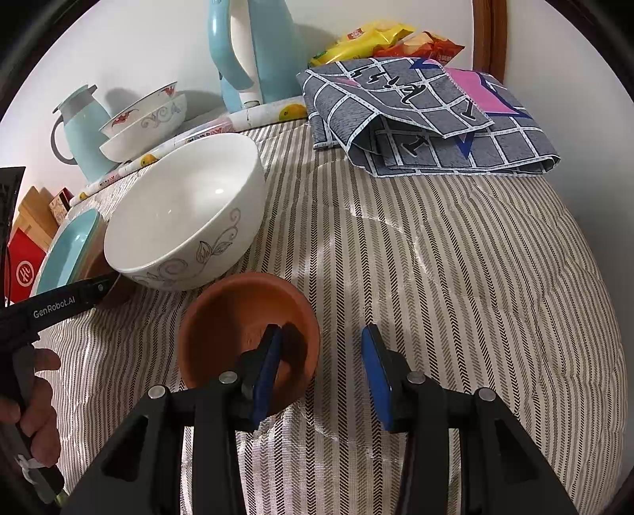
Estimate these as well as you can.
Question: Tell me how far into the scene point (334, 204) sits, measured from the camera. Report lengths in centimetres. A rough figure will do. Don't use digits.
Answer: Eighteen centimetres

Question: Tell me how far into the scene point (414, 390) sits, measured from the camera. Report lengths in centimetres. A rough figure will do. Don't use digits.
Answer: Seven centimetres

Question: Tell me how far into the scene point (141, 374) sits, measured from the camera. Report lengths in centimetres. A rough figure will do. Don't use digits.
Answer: Twelve centimetres

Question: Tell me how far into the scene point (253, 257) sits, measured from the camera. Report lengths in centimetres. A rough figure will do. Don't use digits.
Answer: Sixteen centimetres

